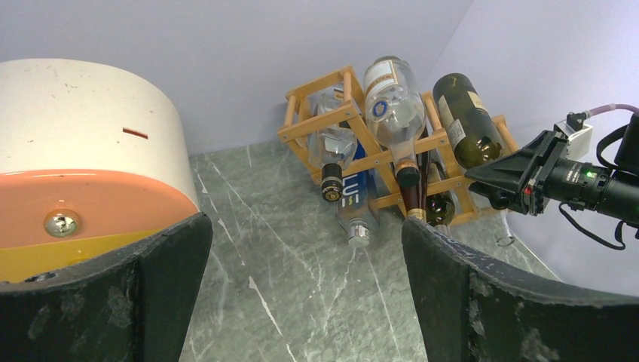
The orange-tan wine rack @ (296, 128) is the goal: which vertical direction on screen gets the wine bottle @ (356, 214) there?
up

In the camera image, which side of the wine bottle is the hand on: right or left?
left

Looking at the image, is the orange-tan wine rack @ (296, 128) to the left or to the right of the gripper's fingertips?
left

